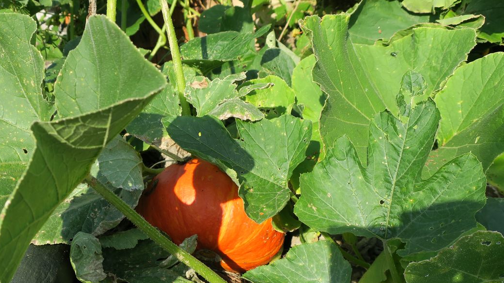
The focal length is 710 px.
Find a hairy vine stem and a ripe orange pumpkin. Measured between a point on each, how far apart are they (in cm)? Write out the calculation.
Hairy vine stem: pixel (159, 236), depth ≈ 75.7 cm
Ripe orange pumpkin: pixel (208, 215), depth ≈ 91.3 cm
Difference across the image ≈ 6.4 cm
Depth difference = 91.3 - 75.7 = 15.6 cm
Straight-line distance = sqrt(difference across the image^2 + depth difference^2) = sqrt(6.4^2 + 15.6^2) = 16.9 cm
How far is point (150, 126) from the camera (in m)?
0.884
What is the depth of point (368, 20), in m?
1.060
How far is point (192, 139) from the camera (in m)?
0.816
